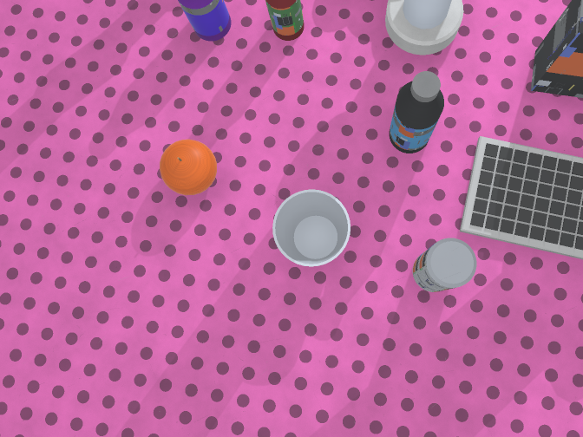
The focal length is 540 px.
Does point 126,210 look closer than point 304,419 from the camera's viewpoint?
No

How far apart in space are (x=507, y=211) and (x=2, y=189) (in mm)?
682

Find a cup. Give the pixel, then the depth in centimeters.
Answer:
(311, 227), 71.6 centimeters

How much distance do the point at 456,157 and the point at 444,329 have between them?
228 mm

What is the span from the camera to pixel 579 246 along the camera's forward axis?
663 millimetres

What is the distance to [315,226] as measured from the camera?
71.6cm

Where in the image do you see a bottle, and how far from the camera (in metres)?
(416, 113), 0.598 metres

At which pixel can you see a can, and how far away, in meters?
[445,265], 0.562 meters

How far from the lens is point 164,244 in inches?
29.00

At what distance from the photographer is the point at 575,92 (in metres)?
0.699

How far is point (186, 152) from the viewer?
0.686m

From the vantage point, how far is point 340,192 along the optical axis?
724 mm

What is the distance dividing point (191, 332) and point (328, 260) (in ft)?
0.715

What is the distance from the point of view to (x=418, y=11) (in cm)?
68.1

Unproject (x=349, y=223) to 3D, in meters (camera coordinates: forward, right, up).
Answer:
(0.628, 0.067, -0.006)

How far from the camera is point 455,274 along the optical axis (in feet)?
1.837

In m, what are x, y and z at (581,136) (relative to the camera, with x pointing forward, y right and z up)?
(0.703, 0.387, 0.109)

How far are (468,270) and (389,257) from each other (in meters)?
0.155
